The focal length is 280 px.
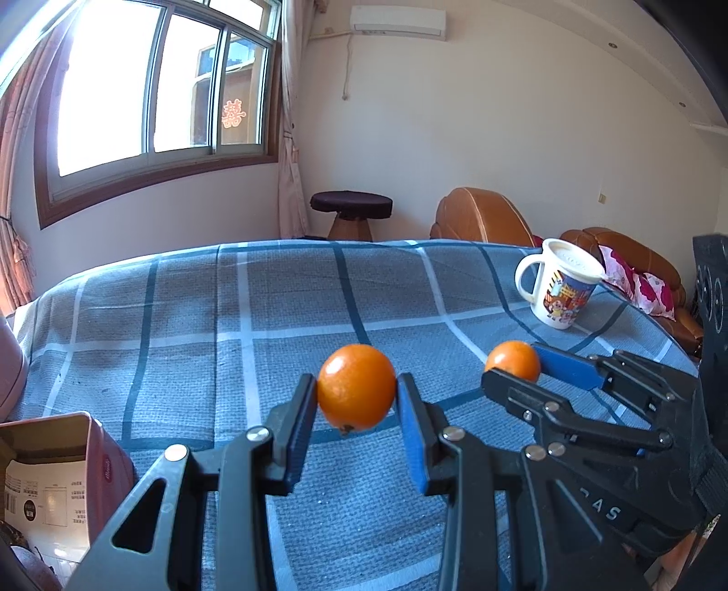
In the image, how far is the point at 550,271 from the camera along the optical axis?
11.24 inches

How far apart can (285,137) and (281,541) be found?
2.387m

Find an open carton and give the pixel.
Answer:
(50, 477)

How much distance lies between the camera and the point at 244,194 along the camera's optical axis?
166.2 centimetres

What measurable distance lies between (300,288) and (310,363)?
0.282 ft

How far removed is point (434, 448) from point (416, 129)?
242.0 cm

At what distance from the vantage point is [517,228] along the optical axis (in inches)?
42.31

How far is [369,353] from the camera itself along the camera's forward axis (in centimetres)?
12.2

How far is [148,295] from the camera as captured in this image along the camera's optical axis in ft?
0.744

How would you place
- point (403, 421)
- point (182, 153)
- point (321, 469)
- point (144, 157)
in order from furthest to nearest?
point (182, 153), point (144, 157), point (321, 469), point (403, 421)

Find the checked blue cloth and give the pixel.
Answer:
(282,318)

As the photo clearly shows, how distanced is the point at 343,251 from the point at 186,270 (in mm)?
173

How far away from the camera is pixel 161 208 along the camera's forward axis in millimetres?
1005

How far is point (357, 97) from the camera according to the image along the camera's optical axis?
1827mm

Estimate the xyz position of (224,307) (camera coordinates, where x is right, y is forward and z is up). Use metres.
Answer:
(-0.127, 0.247, 0.003)

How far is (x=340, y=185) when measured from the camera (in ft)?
7.362

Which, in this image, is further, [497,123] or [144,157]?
[497,123]

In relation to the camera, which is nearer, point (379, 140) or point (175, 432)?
point (175, 432)

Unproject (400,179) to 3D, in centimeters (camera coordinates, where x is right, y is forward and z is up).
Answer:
(37.7, 213.9, 110.6)
